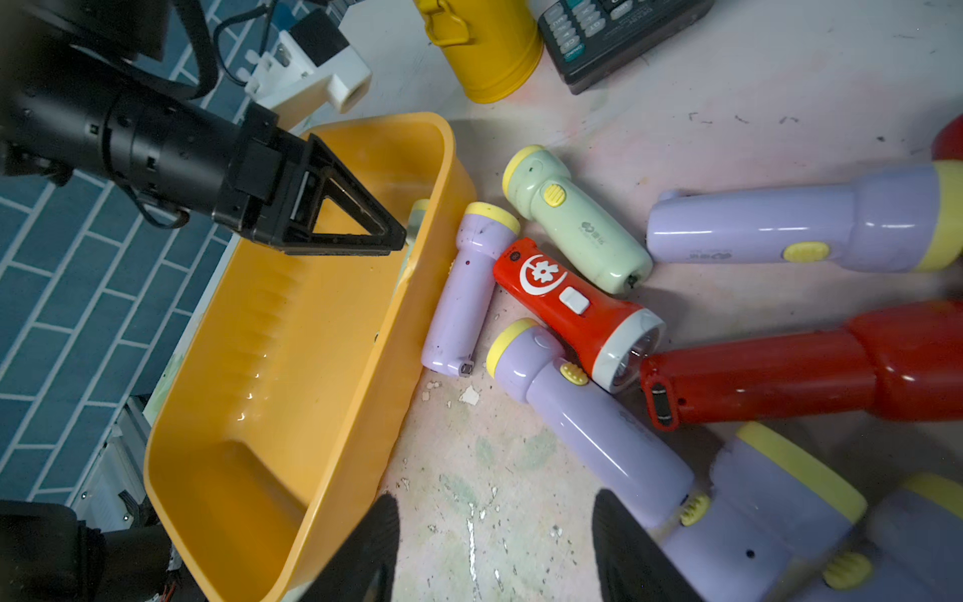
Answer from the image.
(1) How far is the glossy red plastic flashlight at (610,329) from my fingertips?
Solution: That's about 11.7cm.
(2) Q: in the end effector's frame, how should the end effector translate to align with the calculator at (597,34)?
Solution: About 8.9cm to the right and 15.5cm up.
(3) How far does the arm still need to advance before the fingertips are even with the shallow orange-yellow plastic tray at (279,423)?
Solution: It's 20.0cm.
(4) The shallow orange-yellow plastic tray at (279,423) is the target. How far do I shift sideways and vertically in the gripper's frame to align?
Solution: It's 21.6cm to the left and 16.3cm down in the gripper's frame.
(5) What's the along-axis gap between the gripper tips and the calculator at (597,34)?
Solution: It's 28.3cm.
